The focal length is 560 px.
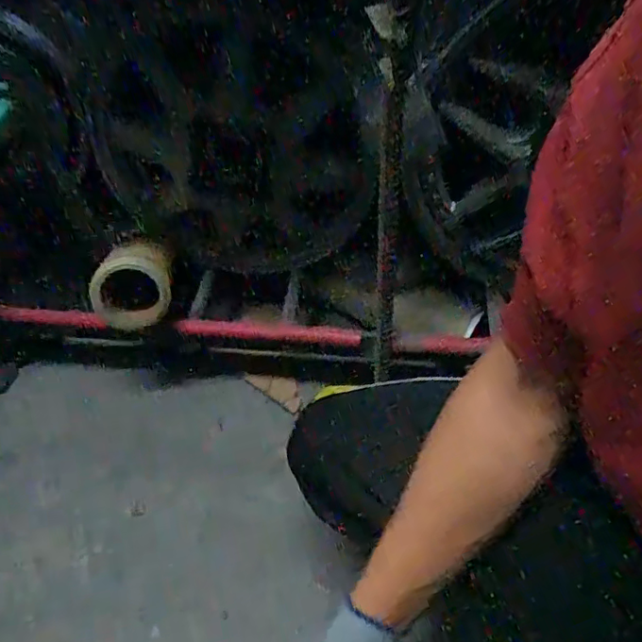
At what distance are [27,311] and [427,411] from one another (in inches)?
22.88

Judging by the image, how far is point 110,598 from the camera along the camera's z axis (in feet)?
2.22

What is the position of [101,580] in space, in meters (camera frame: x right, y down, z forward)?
(-0.270, 0.319, 0.690)

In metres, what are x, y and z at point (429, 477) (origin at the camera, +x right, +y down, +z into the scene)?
(0.076, 0.110, 0.394)

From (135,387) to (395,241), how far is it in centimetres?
45.0

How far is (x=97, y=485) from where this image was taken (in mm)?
767

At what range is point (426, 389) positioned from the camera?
1.752 feet

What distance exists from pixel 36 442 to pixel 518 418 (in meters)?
0.71

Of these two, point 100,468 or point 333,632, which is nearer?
point 333,632

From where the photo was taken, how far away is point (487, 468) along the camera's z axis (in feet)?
1.22

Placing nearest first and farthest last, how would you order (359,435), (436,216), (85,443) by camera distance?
1. (359,435)
2. (436,216)
3. (85,443)

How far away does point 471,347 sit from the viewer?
75.2 centimetres

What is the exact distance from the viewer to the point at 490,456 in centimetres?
37.0

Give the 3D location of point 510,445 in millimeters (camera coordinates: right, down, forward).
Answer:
(124, 81, 366)

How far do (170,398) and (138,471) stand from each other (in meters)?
0.12

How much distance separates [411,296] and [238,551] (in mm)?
411

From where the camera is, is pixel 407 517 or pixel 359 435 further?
pixel 359 435

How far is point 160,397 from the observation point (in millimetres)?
851

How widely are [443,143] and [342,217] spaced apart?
15.0cm

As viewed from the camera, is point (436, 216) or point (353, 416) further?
point (436, 216)

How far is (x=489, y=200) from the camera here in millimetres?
742

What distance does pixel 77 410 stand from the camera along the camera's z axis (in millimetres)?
843

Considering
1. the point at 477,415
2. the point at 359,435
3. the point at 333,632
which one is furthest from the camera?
the point at 333,632
